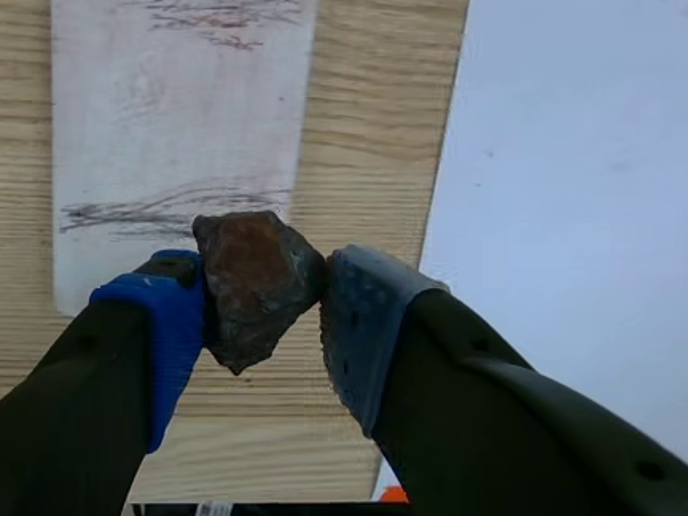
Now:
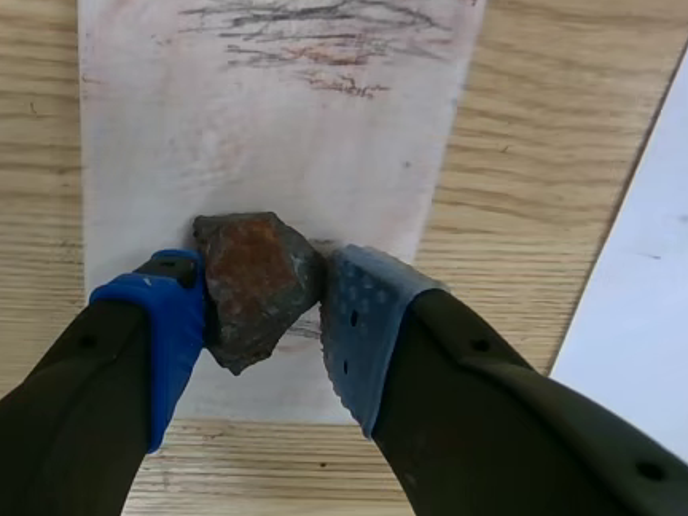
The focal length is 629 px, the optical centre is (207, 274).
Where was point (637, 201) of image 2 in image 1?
[454, 140]
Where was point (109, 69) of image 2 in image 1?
[71, 30]
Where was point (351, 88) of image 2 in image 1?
[237, 43]
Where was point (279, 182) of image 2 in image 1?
[192, 114]
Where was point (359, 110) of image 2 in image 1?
[244, 59]
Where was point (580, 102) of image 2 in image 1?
[401, 65]
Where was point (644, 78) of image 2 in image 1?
[442, 49]
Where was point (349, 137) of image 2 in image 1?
[239, 80]
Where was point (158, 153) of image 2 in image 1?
[106, 92]
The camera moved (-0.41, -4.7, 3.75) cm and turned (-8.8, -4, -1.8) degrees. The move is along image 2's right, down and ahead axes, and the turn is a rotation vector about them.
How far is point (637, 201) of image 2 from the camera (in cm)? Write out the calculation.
Same point in image 1: (454, 140)
Lens distortion: small
Without the rotation = (454, 140) rotated by (8.8, 4, 1.8) degrees = (525, 38)
Shift in y = 38 - 201 = -163 px
Pixels from centre = 38 - 274 = -236 px
Depth = (focal length * move down - pixels from centre * move ahead) / shift = (629 * (-4.7) - (-236) * 3.75) / (-163) = (-2956.3 - (-885)) / (-163) = -2071.3 / (-163) = 12.7 cm
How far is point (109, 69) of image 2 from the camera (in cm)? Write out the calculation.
Same point in image 1: (71, 30)
Lens distortion: small
Without the rotation = (71, 30) rotated by (8.8, 4, 1.8) degrees = (118, -89)
Shift in y = -89 - 69 = -158 px
Pixels from centre = -89 - 274 = -363 px
Depth = (focal length * move down - pixels from centre * move ahead) / shift = (629 * (-4.7) - (-363) * 3.75) / (-158) = (-2956.3 - (-1361.25)) / (-158) = -1595.05 / (-158) = 10.1 cm
